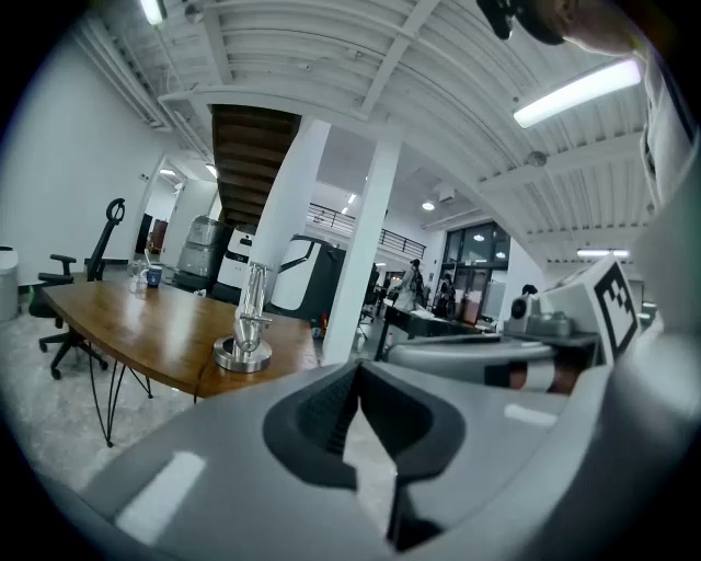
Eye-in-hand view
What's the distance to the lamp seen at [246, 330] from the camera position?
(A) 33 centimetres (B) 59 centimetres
A
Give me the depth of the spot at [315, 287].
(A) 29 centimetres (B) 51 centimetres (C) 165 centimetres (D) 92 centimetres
C
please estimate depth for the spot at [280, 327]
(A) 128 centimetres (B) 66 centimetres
B
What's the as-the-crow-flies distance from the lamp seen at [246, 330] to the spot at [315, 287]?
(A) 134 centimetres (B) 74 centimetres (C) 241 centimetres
A
